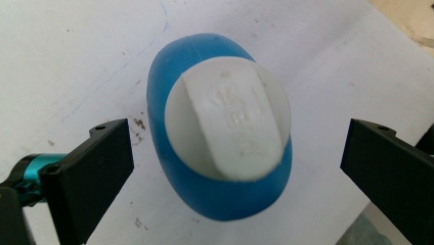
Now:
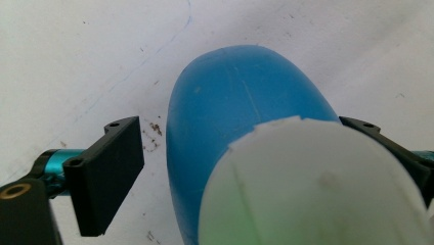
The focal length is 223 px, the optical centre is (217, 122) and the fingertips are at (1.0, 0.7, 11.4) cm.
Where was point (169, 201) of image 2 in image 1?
[154, 189]
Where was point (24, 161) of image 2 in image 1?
[11, 162]
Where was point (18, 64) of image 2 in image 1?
[4, 71]
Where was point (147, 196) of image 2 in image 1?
[134, 186]
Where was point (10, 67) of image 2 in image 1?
out of view
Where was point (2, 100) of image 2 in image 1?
out of view
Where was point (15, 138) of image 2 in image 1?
[2, 140]
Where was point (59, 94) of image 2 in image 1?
[46, 97]
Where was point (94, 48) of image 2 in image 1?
[79, 53]
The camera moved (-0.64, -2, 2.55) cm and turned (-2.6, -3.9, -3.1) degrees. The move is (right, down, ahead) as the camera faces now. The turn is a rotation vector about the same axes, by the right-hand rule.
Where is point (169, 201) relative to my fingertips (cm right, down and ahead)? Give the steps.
Same point in image 1: (154, 189)
Lens distortion: small
Corrected for the turn = (154, 189) rotated by (2.6, 3.9, 3.1) degrees = (168, 174)
Disparity in y = 174 - 201 = -27 px
Pixels from centre = 174 - 122 = 52 px
Depth = (focal length × move down - pixels from centre × move ahead) / disparity = (223 × (-2) - 52 × 2.55) / (-27) = (-446 - 132.6) / (-27) = -578.6 / (-27) = 21.4 cm
Right of the camera = (x - centre x) × depth / focal length = (169 - 217) × 21.4 / 223 = -4.6 cm
Down from the camera = (y - centre y) × depth / focal length = (201 - 122) × 21.4 / 223 = 7.6 cm
From the fingertips = (right, down, depth) - fingertips = (-4.6, 7.6, 21.4) - (1.0, 0.7, 11.4) = (-5.6, 6.9, 10.0) cm
Would the fingertips close on that exact spot? no
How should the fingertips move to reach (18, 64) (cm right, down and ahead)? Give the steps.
Same point in image 1: (4, 71)
Lens distortion: small
Corrected for the turn = (4, 71) rotated by (2.6, 3.9, 3.1) degrees = (32, 53)
Disparity in x = 32 - 18 = 14 px
Pixels from centre = 32 - 217 = -185 px
Depth = (focal length × move right - pixels from centre × move ahead) / disparity = (223 × (-0.64) - (-185) × 2.55) / 14 = (-142.72 - (-471.75)) / 14 = 329.03 / 14 = 23.5 cm
Right of the camera ≈ -21.1 cm
Down from the camera ≈ -6.2 cm
From the fingertips = (right, down, depth) - fingertips = (-21.1, -6.2, 23.5) - (1.0, 0.7, 11.4) = (-22.1, -6.9, 12.1) cm
Would the fingertips close on that exact spot? no
